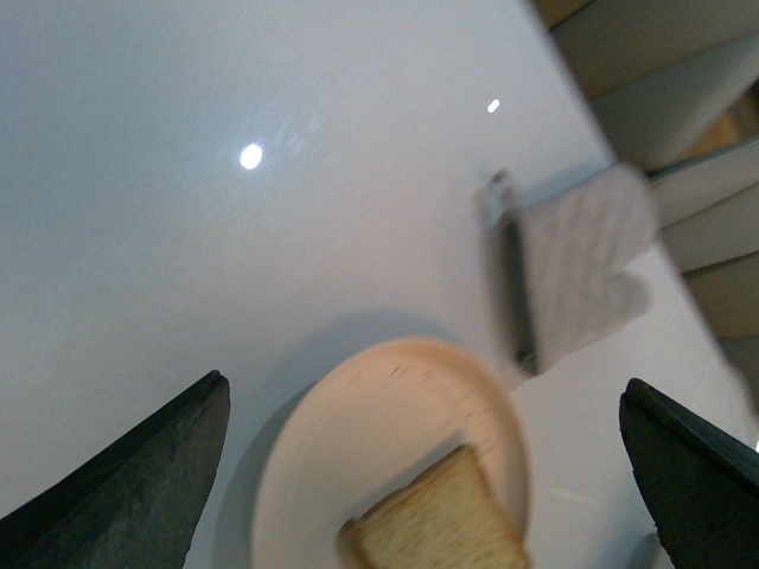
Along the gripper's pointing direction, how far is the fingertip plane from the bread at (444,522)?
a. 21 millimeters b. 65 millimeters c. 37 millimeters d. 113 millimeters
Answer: d.
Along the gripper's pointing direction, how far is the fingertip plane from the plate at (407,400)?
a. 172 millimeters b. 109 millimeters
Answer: a.
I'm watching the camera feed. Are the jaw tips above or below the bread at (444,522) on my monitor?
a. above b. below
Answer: a.
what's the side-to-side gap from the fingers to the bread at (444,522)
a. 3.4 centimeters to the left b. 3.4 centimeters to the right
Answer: b.
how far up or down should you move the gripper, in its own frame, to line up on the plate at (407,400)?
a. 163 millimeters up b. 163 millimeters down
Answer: b.
